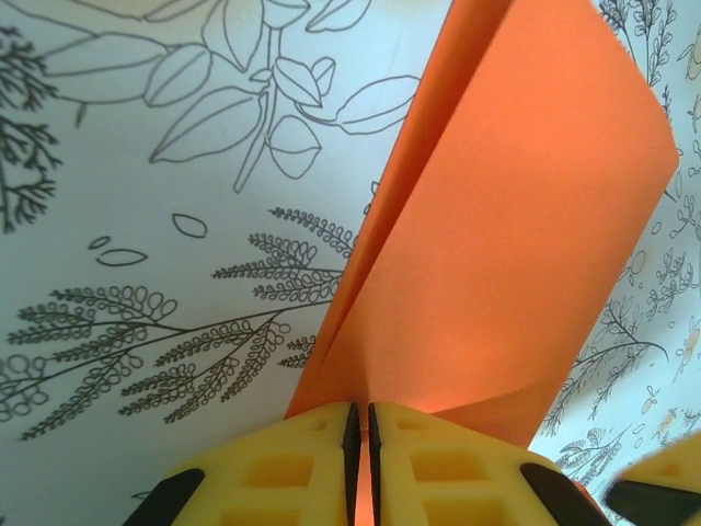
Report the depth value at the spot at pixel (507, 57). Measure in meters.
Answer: The camera is 0.085 metres from the spot at pixel (507, 57).
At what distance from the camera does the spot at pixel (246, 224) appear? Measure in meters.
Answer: I'd say 0.069 metres.
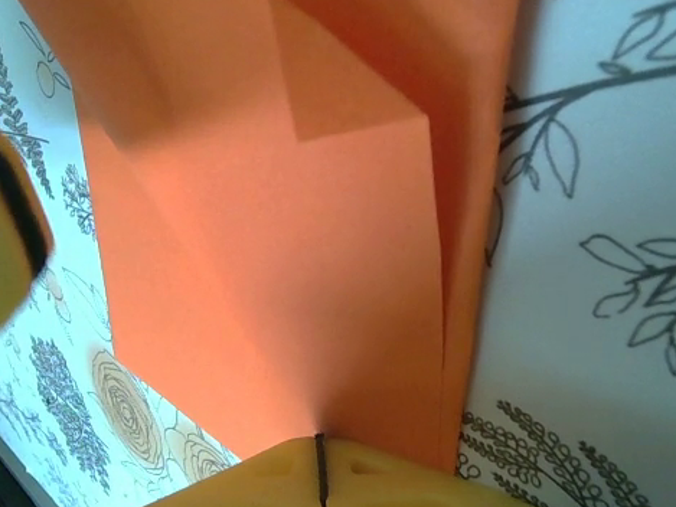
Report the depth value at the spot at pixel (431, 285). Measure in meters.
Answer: The camera is 0.065 metres from the spot at pixel (431, 285).
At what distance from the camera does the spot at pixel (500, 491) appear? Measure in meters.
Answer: I'd say 0.070 metres.
